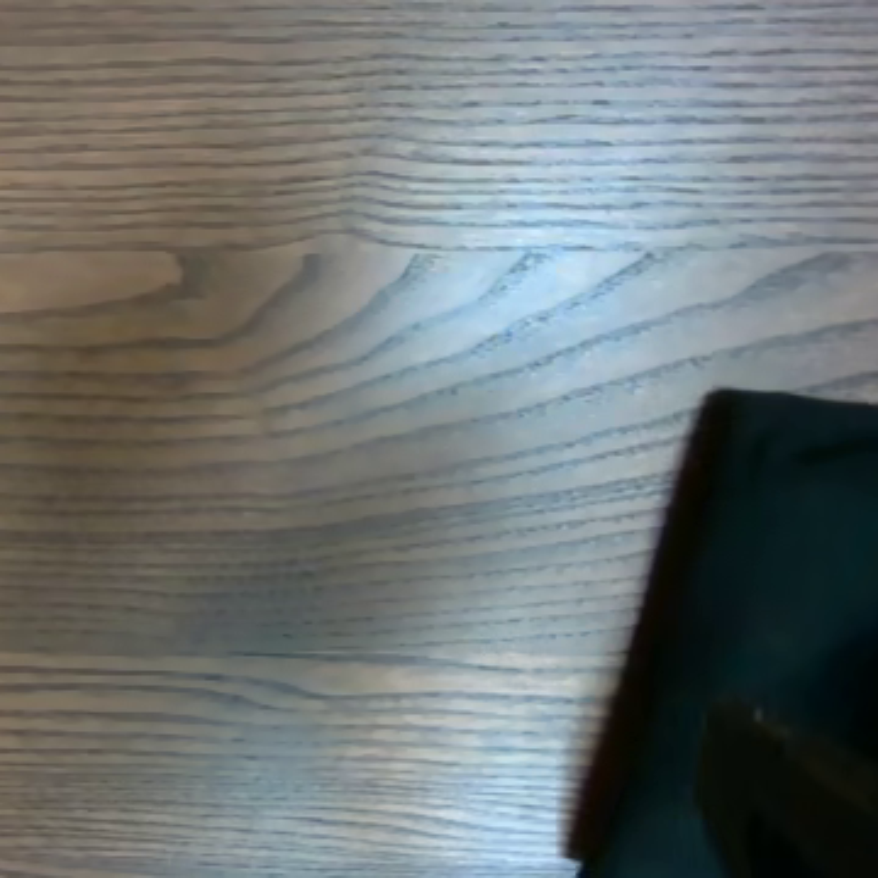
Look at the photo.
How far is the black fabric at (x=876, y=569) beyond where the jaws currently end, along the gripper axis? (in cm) The black fabric at (x=876, y=569) is 11.7 cm ahead.
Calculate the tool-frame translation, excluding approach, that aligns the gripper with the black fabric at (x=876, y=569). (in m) Move the gripper 0.160 m right and 0.061 m down.
